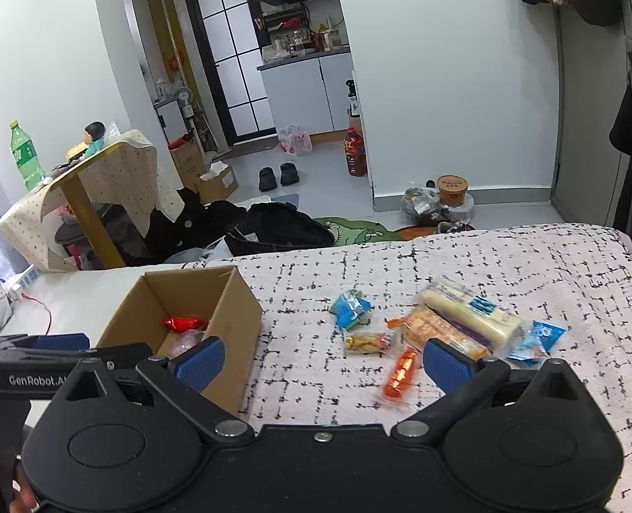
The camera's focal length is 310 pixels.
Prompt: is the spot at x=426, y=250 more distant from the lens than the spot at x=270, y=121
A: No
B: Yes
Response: A: No

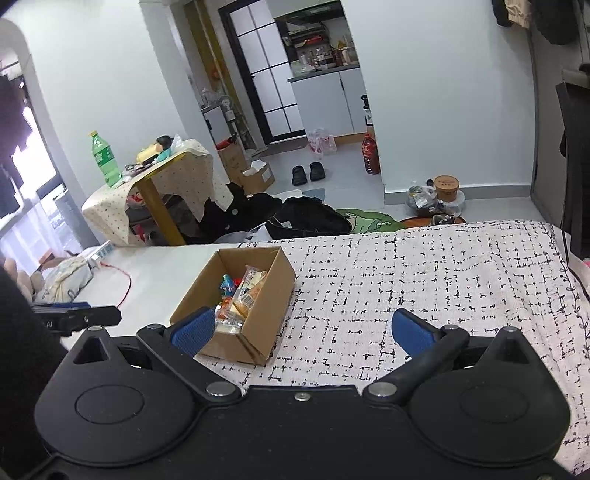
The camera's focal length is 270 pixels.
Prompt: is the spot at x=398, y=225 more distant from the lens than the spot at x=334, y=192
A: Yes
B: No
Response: B: No

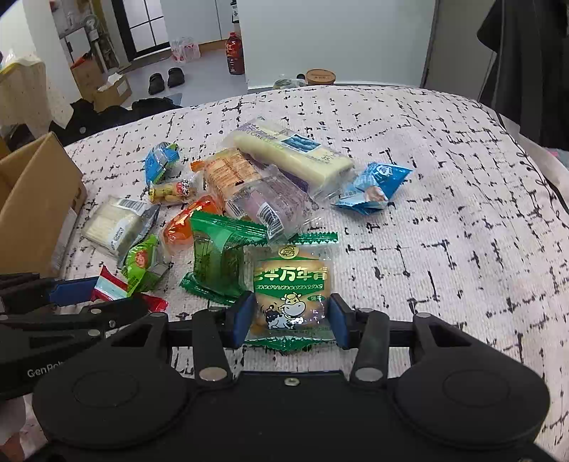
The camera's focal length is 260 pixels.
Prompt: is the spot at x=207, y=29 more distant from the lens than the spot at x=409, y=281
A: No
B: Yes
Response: B: Yes

